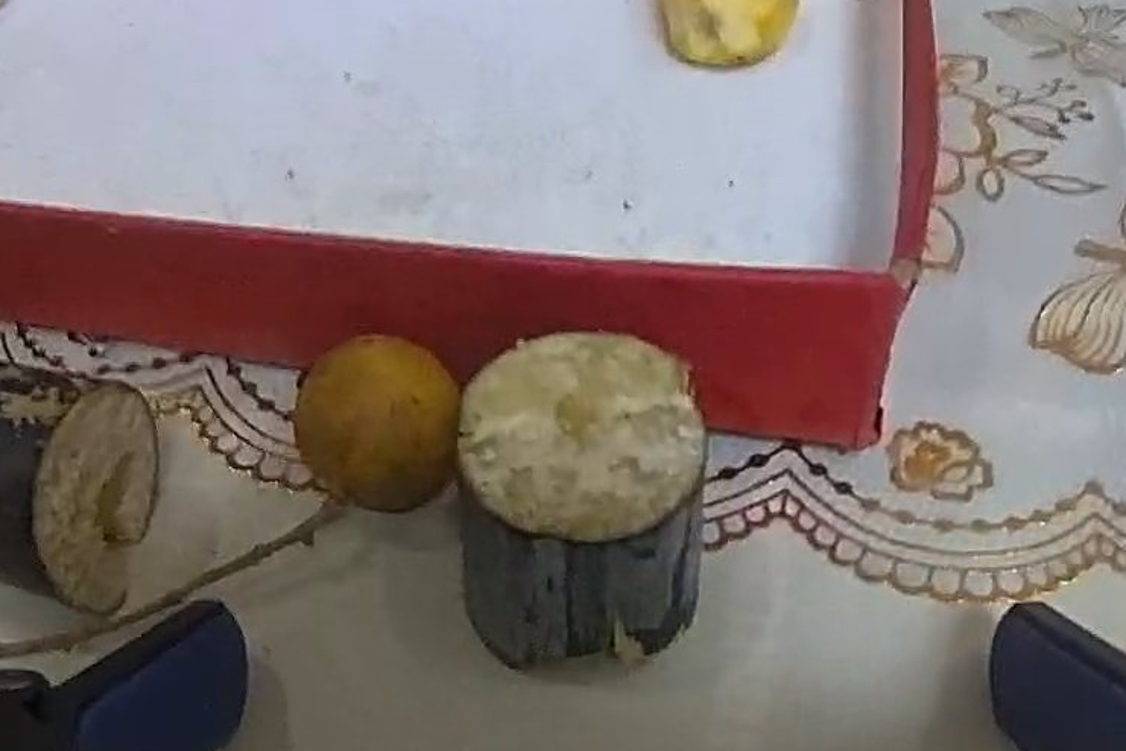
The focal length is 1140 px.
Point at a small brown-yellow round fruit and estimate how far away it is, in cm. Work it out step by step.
Pixel: (377, 405)
Edge pixels: (369, 508), (381, 337)
Apparent size = √((381 − 369)² + (508 − 337)²) = 171 px
Real size ≈ 2.6 cm
Depth = focal length × real size ÷ apparent size = 1140 × 2.6 ÷ 171 = 17.3 cm
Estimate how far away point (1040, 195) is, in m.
0.245
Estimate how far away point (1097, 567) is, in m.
0.167
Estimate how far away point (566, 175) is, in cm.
24.8
